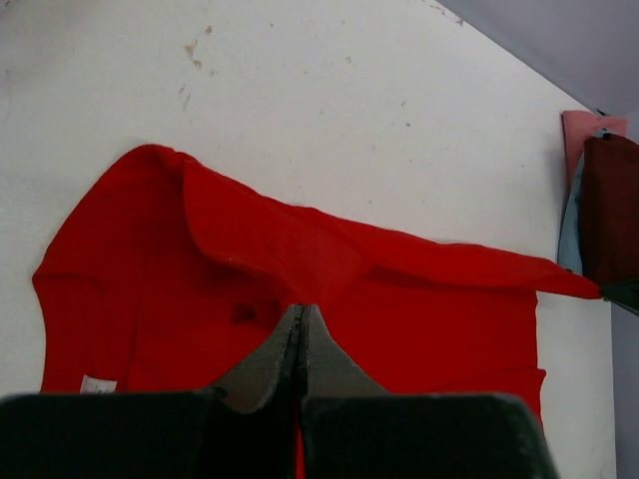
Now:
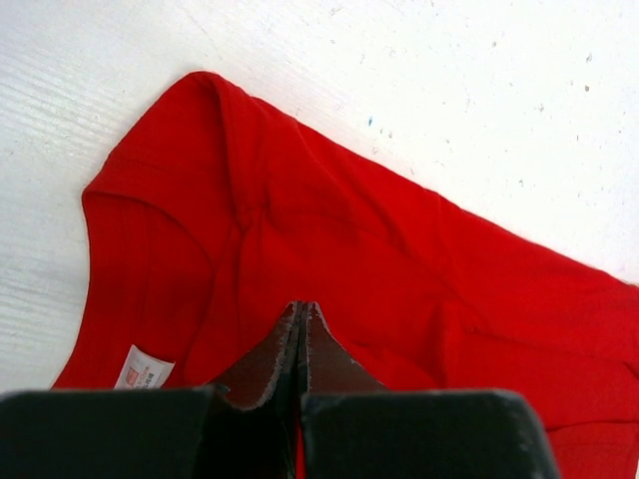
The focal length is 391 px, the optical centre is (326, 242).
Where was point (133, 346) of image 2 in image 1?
[85, 375]
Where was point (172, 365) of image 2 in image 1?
[115, 383]
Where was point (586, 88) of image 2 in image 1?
[410, 120]
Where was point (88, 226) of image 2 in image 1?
[39, 299]
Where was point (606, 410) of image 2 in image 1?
[504, 360]
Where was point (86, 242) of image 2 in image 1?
[39, 310]
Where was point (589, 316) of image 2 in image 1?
[464, 288]
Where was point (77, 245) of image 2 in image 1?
[33, 314]
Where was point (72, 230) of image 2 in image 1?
[28, 304]
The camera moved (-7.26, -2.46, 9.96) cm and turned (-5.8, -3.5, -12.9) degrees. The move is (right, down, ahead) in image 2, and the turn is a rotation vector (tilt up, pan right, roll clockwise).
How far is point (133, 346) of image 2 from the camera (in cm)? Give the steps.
In image 1: (85, 375)
Lens distortion: small
Corrected for the turn = (85, 375) rotated by (5.8, 3.5, 12.9) degrees = (104, 278)
Parallax in y = 278 − 346 = -68 px
Pixels from centre = 278 − 242 = 36 px
Depth = (focal length × move down − pixels from centre × move ahead) / parallax = (391 × (-2.46) − 36 × 9.96) / (-68) = (-961.86 − 358.56) / (-68) = -1320.42 / (-68) = 19.4 cm
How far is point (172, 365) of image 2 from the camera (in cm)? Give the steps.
In image 1: (115, 383)
Lens distortion: small
Corrected for the turn = (115, 383) rotated by (5.8, 3.5, 12.9) degrees = (129, 292)
Parallax in y = 292 − 365 = -73 px
Pixels from centre = 292 − 242 = 50 px
Depth = (focal length × move down − pixels from centre × move ahead) / parallax = (391 × (-2.46) − 50 × 9.96) / (-73) = (-961.86 − 498) / (-73) = -1459.86 / (-73) = 20.0 cm
